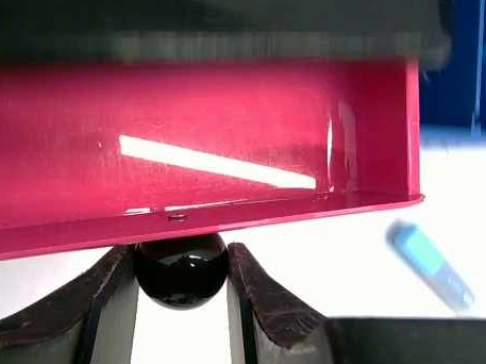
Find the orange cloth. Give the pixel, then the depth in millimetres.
I don't see an orange cloth.
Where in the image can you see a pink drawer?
(143, 158)
